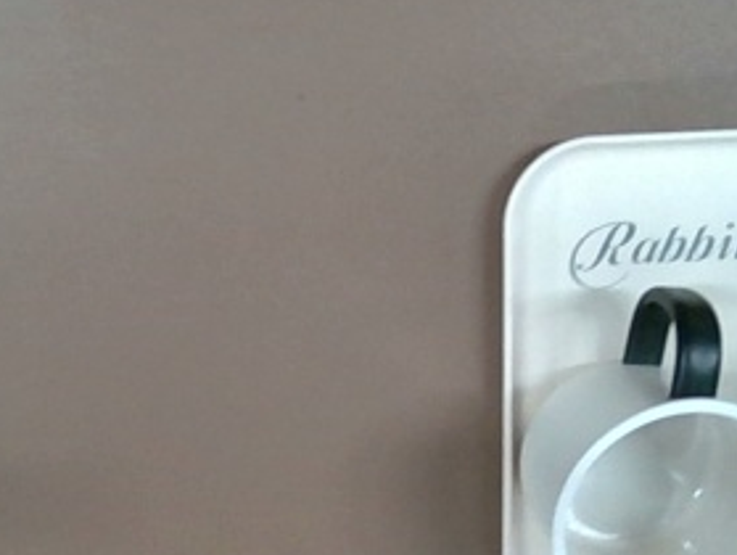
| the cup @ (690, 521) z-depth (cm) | 45.5 |
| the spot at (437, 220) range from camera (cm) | 43.8 |
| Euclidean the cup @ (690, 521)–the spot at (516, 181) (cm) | 16.9 |
